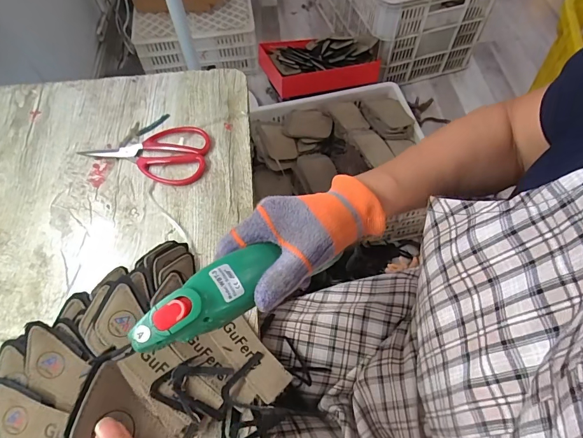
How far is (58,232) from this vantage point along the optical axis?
0.48 metres

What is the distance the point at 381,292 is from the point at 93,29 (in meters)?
1.58

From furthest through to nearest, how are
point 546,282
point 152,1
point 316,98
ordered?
point 152,1
point 316,98
point 546,282

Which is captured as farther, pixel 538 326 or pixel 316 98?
pixel 316 98

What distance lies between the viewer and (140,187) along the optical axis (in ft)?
1.68

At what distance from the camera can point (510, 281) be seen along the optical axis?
0.23 m

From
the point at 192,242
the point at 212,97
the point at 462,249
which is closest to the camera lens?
the point at 462,249

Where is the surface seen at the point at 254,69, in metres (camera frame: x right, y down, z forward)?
(-0.142, -0.583, 1.422)

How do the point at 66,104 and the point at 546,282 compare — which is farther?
the point at 66,104

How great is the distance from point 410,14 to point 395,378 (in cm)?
110.9

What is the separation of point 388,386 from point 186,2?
138.2cm

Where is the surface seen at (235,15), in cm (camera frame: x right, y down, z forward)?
(-20.2, -72.9, 131.2)

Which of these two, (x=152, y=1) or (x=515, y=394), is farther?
(x=152, y=1)

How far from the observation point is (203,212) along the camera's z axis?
19.12 inches

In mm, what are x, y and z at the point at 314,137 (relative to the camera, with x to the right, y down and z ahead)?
(63, -228, 1020)

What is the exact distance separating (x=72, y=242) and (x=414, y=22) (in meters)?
1.15

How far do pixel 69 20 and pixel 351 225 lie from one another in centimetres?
159.3

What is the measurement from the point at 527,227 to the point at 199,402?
310 mm

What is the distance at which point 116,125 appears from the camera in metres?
0.57

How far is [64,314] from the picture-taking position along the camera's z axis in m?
0.38

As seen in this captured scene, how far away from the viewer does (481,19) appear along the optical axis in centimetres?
123.7

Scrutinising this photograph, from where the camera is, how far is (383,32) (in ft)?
3.73

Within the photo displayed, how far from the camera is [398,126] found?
98.1 centimetres
